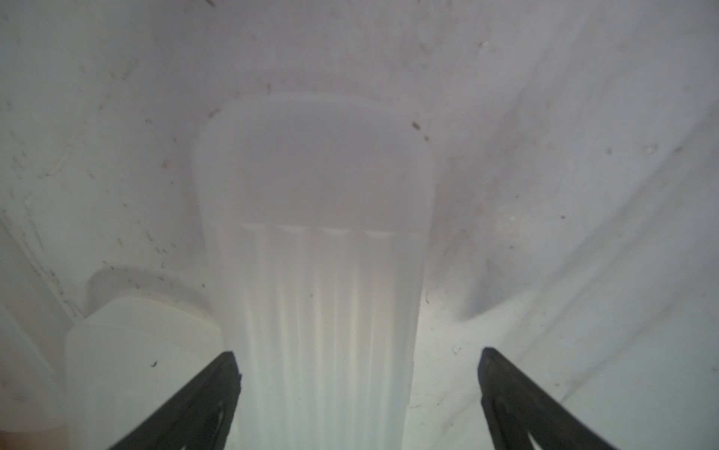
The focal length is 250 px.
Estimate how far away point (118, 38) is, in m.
0.09
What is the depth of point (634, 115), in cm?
8.0
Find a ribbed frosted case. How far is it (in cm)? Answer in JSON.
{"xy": [313, 172], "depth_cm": 9.4}
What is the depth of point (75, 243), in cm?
11.4
